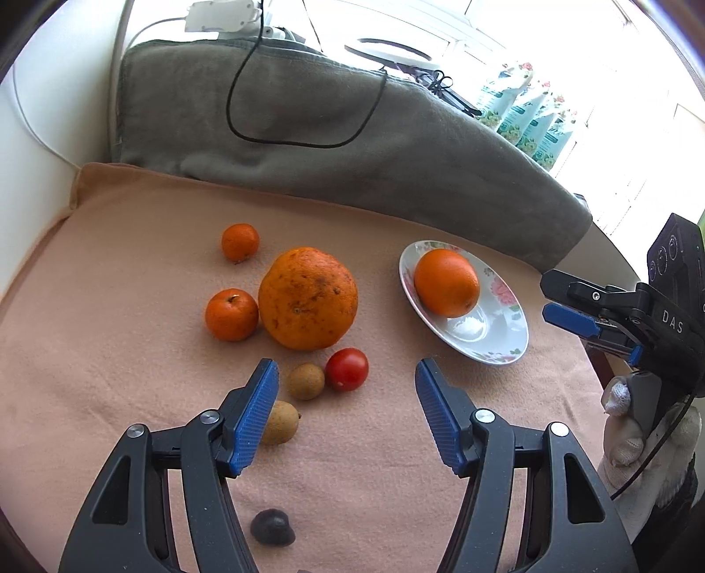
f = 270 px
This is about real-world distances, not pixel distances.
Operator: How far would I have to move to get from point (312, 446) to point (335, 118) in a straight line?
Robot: roughly 315 mm
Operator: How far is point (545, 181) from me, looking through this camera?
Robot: roughly 327 mm
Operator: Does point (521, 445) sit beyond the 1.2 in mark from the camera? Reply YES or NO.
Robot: YES
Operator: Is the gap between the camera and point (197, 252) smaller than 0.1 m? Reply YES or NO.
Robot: NO
